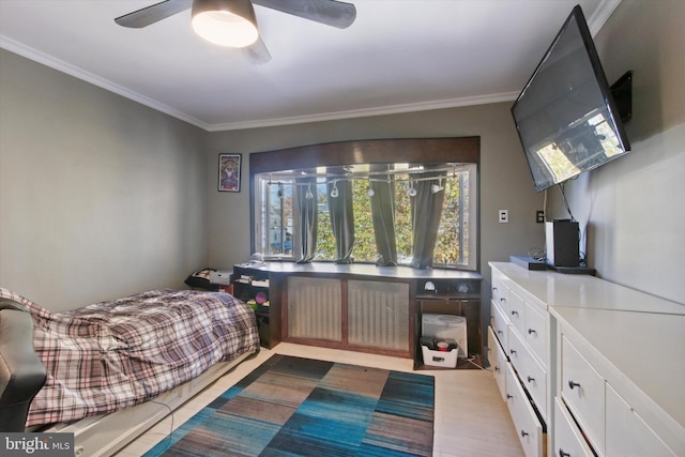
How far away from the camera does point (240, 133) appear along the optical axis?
359 cm

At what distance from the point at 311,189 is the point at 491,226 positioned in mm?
1924

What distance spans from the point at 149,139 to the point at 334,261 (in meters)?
2.29

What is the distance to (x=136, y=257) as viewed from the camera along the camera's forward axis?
284 centimetres

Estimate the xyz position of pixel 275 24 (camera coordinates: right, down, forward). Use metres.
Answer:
(-0.40, -1.23, 1.77)

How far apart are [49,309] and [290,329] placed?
192cm

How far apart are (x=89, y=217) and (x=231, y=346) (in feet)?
5.23

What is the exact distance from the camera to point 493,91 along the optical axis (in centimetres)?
265

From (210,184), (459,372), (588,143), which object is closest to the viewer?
(588,143)

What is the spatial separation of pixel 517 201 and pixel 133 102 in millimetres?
3702

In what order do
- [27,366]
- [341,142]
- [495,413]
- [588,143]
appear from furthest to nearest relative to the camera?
[341,142] > [495,413] > [588,143] > [27,366]

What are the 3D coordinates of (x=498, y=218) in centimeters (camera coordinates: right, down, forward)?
(145, -9, 275)

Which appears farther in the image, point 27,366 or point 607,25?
point 607,25

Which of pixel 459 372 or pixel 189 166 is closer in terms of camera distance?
pixel 459 372

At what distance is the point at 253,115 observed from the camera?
10.8 ft

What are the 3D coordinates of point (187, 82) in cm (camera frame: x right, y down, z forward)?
(-134, -126, 255)

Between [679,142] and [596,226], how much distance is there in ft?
2.29

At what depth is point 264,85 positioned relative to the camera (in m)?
2.58

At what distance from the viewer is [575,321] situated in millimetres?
974

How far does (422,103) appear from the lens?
2881mm

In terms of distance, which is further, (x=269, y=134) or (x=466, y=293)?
(x=269, y=134)

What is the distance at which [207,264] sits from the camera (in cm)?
370

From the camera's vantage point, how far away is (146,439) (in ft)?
5.69
